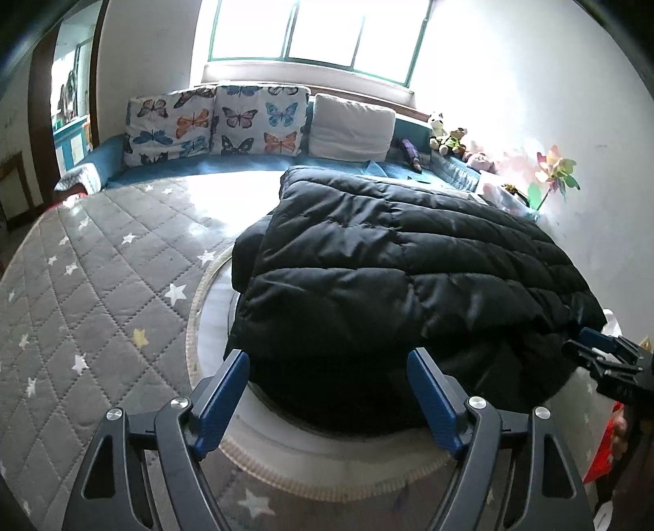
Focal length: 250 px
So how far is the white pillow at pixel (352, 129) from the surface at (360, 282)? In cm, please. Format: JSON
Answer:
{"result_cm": 165.9}
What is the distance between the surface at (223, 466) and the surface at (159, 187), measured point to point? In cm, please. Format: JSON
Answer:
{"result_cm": 44.8}
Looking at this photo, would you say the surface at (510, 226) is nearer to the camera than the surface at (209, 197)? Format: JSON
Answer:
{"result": true}
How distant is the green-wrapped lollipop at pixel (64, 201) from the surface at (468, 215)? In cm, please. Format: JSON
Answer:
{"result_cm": null}
